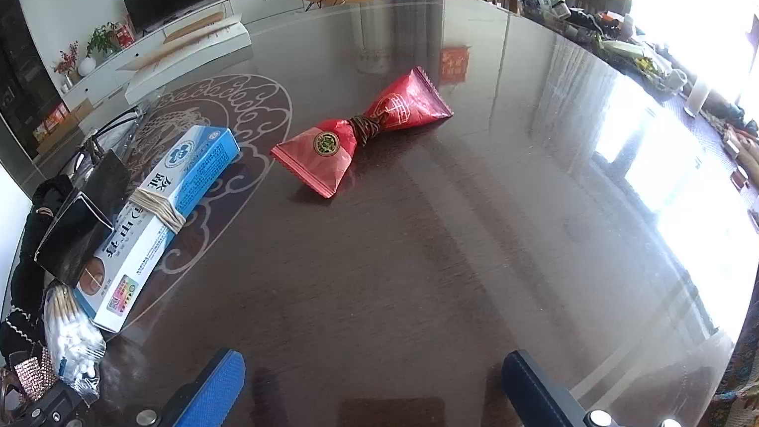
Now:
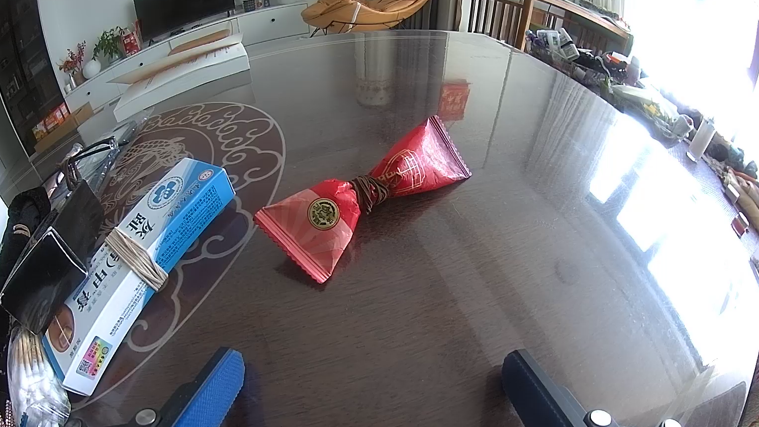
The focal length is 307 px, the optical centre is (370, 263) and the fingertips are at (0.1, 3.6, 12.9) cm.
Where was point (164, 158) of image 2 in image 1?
[183, 125]
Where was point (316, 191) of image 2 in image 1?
[320, 127]
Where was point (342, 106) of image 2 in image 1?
[343, 70]
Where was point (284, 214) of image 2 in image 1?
[295, 147]
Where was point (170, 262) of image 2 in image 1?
[188, 207]
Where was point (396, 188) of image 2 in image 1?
[386, 124]
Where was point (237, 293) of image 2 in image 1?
[258, 215]
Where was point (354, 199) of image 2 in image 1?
[351, 132]
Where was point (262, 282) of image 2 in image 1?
[278, 204]
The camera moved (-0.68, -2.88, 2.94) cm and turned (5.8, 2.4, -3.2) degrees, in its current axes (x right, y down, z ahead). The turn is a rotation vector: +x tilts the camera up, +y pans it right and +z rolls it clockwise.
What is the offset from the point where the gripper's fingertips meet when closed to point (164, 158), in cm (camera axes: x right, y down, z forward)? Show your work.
Match in image 1: (183, 125)
Lens distortion: too large to triangulate
Depth by eye ≈ 21.1 cm
Right of the camera ≈ -17.9 cm
Down from the camera ≈ -9.1 cm
Offset = (right, down, depth) - fingertips = (-17.9, -9.1, 21.1) - (0.1, 3.6, 12.9) = (-18.0, -12.7, 8.2) cm
Between the fingers? no
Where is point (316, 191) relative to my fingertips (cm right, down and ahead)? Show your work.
Match in image 1: (320, 127)
Lens distortion: too large to triangulate
Depth by eye ≈ 13.5 cm
Right of the camera = (x - centre x) · depth / focal length = (316 - 370) · 13.5 / 307 = -2.4 cm
Down from the camera = (y - centre y) · depth / focal length = (191 - 263) · 13.5 / 307 = -3.2 cm
Offset = (right, down, depth) - fingertips = (-2.4, -3.2, 13.5) - (0.1, 3.6, 12.9) = (-2.5, -6.8, 0.6) cm
Between the fingers? no
